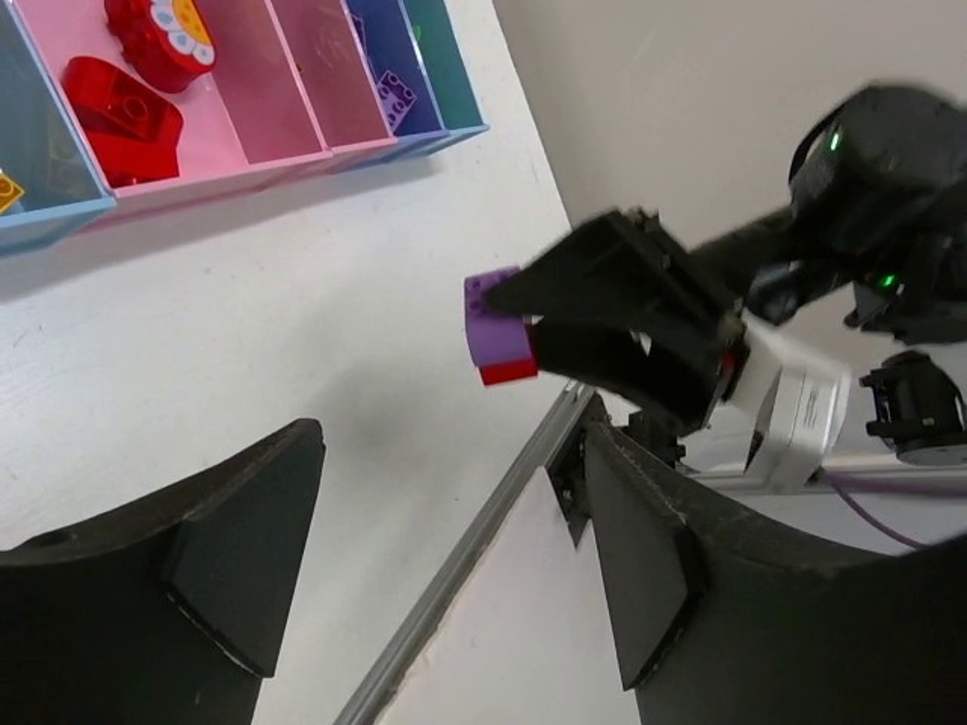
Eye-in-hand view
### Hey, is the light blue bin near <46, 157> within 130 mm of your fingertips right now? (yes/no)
no

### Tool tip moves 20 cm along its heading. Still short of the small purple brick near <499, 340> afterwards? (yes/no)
no

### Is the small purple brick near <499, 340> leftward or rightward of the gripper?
right

